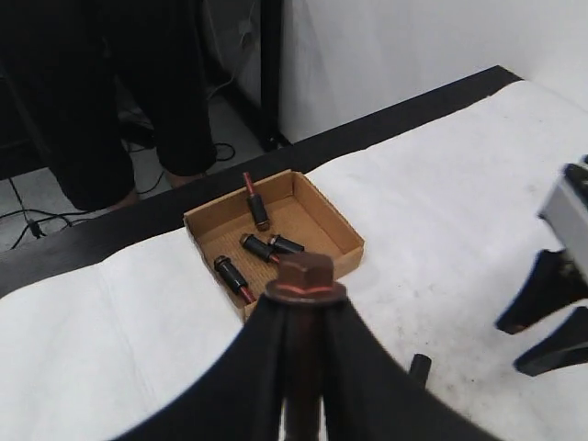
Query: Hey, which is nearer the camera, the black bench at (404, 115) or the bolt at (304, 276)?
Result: The bolt
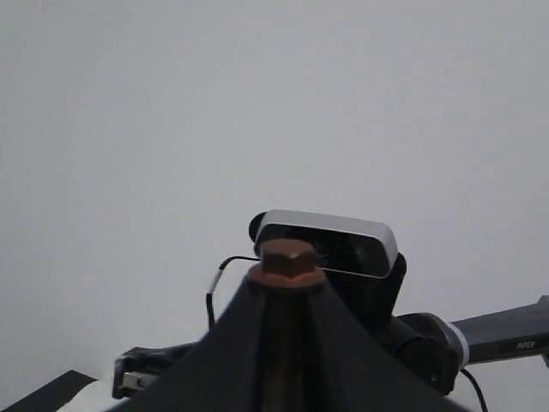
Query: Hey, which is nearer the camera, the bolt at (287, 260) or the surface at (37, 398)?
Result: The bolt at (287, 260)
